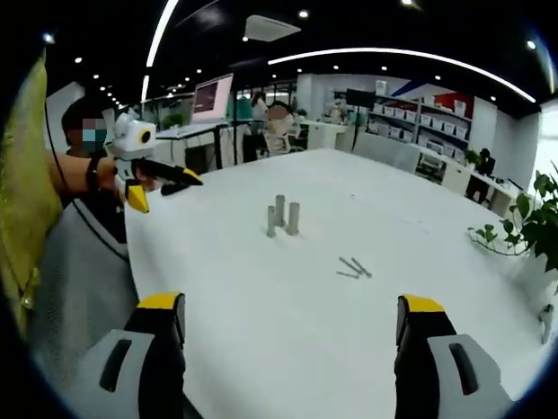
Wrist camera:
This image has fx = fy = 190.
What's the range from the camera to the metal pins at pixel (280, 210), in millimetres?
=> 388 mm
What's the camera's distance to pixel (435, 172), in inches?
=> 118.1 in
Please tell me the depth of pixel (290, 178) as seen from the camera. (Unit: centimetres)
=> 65.2 cm
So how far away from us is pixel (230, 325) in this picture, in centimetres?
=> 20.2 cm
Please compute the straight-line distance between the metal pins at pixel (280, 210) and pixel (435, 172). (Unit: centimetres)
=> 429.9 cm
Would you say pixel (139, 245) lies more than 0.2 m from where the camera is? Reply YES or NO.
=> YES
